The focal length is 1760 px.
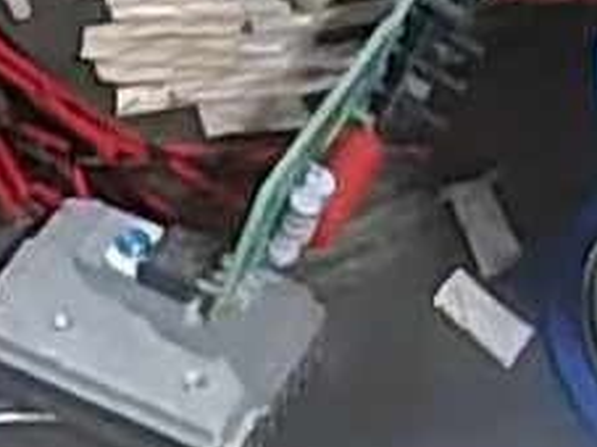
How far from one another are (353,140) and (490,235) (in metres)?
0.03

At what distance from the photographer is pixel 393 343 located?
0.28 metres

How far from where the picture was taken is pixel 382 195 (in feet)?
0.96

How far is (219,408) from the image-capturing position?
250mm

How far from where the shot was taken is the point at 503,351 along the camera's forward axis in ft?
0.91

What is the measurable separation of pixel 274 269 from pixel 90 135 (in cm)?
4.7

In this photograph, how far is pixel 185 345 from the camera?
25.6 cm

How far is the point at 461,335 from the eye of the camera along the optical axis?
0.913 feet

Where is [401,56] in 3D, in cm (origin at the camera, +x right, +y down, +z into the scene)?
(1.6, -2.6, 27.2)

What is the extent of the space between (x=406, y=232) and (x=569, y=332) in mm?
33

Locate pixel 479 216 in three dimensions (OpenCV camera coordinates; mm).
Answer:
(30, -1, 287)

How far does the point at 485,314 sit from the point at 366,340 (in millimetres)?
19

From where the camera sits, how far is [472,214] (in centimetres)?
28.7

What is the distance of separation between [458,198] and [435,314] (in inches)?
0.84

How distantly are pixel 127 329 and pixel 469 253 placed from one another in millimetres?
59

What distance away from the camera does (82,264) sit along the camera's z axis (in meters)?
0.26

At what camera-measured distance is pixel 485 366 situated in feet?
0.91

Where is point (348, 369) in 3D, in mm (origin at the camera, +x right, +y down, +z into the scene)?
(8, 23, 278)
